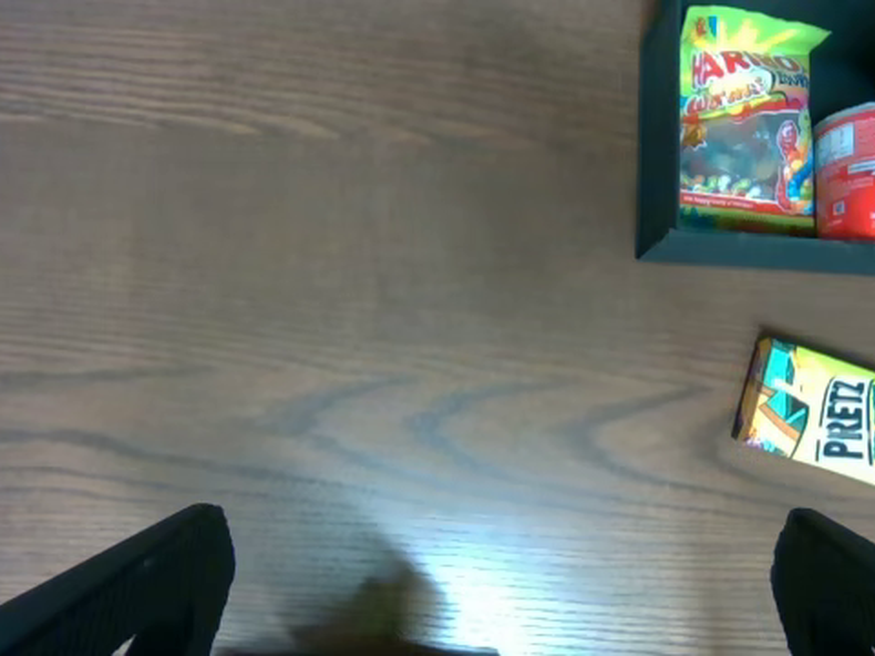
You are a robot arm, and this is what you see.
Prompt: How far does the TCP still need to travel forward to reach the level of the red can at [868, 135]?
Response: 34.8 cm.

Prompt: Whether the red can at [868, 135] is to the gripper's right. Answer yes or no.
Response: Yes.

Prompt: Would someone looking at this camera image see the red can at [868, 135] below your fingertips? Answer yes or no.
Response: No.

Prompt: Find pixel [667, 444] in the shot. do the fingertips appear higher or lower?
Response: Lower.

